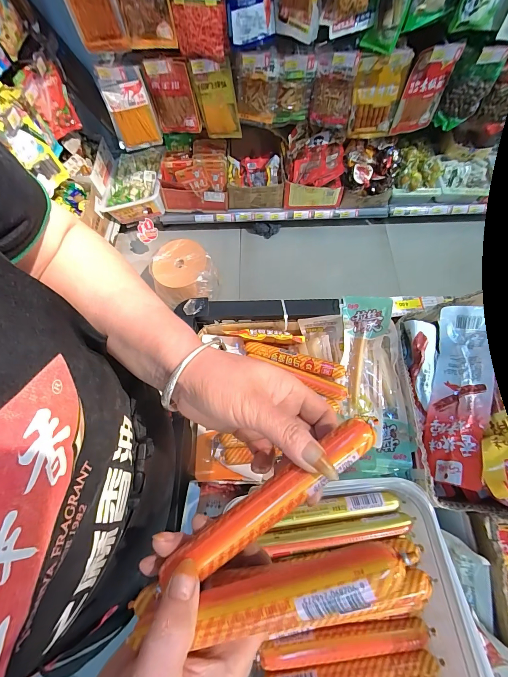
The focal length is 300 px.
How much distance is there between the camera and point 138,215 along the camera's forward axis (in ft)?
4.68

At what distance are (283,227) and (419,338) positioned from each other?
4.224 ft

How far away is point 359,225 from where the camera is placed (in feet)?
5.23

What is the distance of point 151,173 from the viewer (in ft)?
4.73

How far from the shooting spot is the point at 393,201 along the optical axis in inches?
57.31

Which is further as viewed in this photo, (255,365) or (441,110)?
(441,110)

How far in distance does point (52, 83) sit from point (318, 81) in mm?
1042

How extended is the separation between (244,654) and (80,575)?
0.12 meters

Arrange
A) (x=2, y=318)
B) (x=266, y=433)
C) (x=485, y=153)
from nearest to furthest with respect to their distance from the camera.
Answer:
1. (x=2, y=318)
2. (x=266, y=433)
3. (x=485, y=153)

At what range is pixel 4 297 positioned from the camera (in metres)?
0.15

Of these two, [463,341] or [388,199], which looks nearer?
[463,341]

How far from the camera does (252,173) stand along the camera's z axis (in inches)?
57.96

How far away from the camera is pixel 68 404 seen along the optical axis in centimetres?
18.0

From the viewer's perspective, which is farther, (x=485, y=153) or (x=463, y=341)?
(x=485, y=153)

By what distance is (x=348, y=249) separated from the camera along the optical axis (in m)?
1.67

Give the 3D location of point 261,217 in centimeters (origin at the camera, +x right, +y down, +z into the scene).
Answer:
(3.8, -61.7, 152.6)

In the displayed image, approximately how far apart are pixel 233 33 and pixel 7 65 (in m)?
0.81

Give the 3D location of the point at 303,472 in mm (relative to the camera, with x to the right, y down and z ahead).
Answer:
(33, 88, 195)

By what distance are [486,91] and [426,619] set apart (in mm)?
1625

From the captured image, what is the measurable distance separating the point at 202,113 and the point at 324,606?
152.3cm

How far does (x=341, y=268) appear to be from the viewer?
173.8 centimetres

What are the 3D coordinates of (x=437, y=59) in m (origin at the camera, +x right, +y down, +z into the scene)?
(0.636, -0.965, 1.033)

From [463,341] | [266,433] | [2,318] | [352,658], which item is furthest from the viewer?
[463,341]
